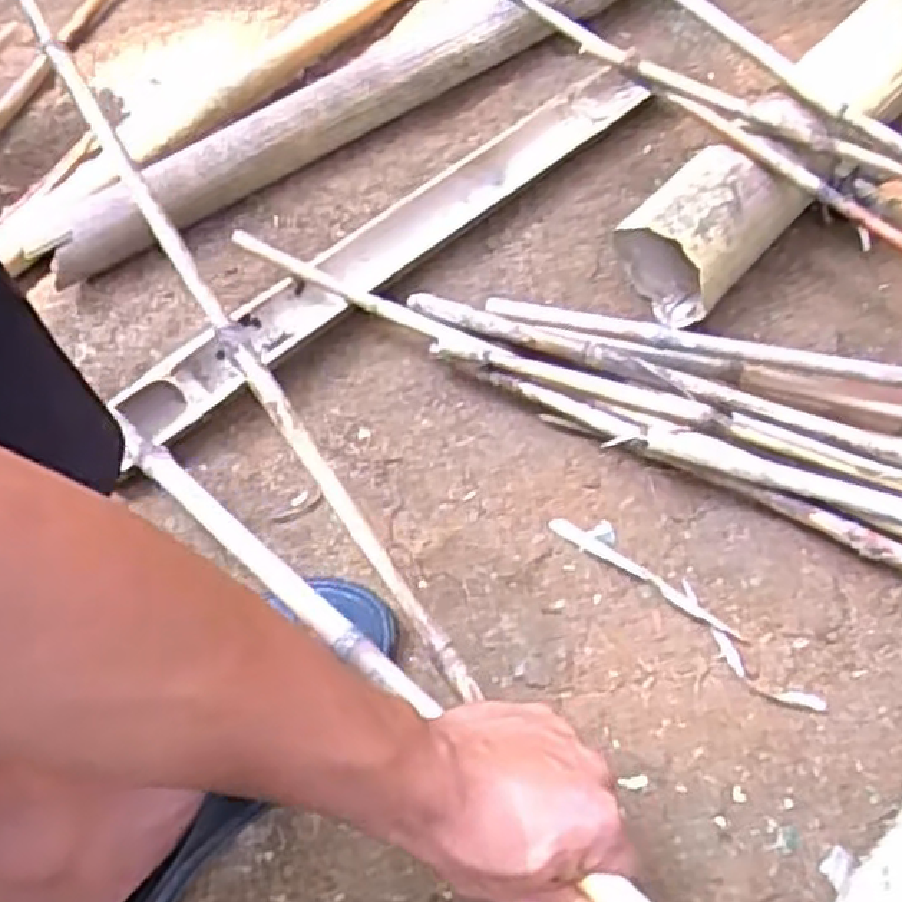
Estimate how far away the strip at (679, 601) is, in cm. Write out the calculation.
Endpoints: (565, 520), (809, 713)
Real span ≈ 19.3 cm
Apparent span = √((809 − 565)² + (713 − 520)²) = 311 px
Focal length ≈ 1010 px
Depth = focal length × real span ÷ apparent span = 1010 × 19.3 ÷ 311 = 62.7 cm
